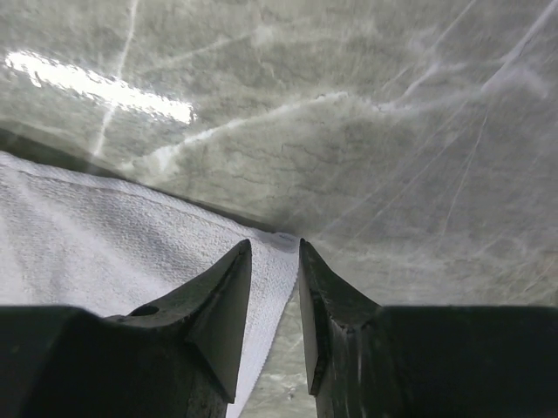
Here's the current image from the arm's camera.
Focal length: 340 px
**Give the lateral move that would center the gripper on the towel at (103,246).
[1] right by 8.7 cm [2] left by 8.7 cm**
[2] left by 8.7 cm

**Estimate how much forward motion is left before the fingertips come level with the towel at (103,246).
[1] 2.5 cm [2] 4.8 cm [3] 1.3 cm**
[3] 1.3 cm

